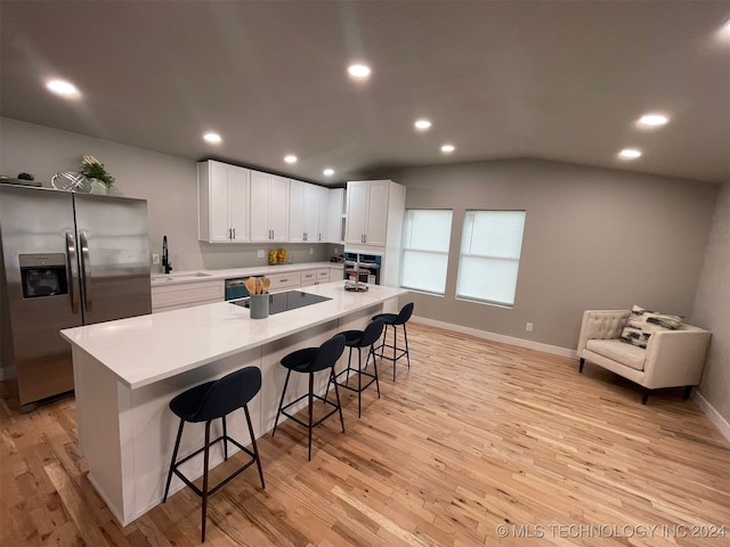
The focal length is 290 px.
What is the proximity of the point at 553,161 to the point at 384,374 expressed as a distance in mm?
3653

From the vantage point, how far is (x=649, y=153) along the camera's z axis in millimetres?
2938

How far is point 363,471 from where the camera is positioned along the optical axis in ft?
6.60

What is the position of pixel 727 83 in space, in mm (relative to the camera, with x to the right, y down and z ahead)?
(2045, -1073, 1646)

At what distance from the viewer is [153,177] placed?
12.1 ft

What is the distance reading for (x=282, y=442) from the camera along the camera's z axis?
7.33 ft

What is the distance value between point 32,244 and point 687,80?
4.64 m

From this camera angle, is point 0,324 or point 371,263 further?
point 371,263

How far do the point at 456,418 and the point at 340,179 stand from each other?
456 cm

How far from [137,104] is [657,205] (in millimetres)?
5670

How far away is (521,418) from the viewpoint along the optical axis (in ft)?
8.96

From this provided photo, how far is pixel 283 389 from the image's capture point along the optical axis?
240cm

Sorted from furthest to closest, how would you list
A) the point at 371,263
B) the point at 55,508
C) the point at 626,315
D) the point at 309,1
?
the point at 371,263
the point at 626,315
the point at 55,508
the point at 309,1

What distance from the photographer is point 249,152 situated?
149 inches

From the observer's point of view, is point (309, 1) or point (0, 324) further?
point (0, 324)

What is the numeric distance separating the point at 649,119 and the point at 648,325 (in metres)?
2.41

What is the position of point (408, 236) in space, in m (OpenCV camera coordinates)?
(0.82, -0.69, 5.43)

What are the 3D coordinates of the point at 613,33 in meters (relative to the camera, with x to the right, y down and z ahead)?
(1.20, -1.16, 1.41)

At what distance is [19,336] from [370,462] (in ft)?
9.65

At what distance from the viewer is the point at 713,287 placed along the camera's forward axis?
3197 millimetres

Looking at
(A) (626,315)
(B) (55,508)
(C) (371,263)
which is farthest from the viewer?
(C) (371,263)

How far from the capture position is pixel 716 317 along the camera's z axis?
10.1 feet

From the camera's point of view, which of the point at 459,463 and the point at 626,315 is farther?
the point at 626,315
